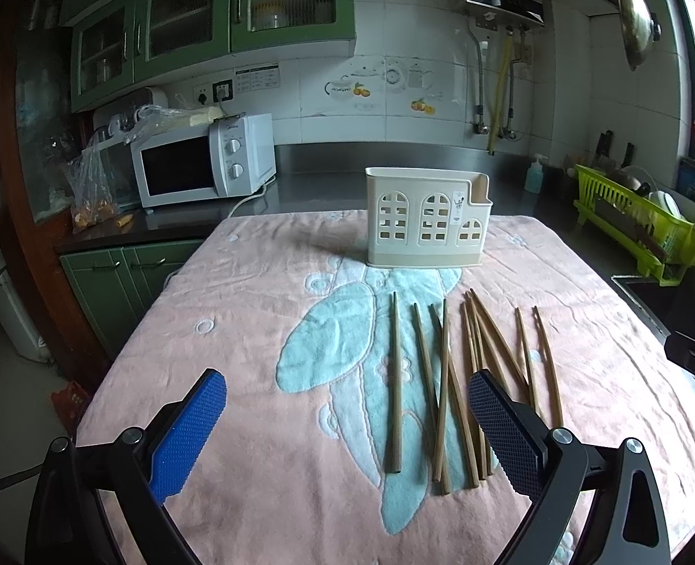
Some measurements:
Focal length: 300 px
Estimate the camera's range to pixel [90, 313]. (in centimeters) 87.5 cm
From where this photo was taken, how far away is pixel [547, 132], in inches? 36.3 in
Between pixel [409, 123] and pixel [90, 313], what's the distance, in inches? 58.9 in
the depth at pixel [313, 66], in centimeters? 92.9 cm
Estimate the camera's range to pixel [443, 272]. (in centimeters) 45.3 cm
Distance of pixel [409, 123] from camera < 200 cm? Yes
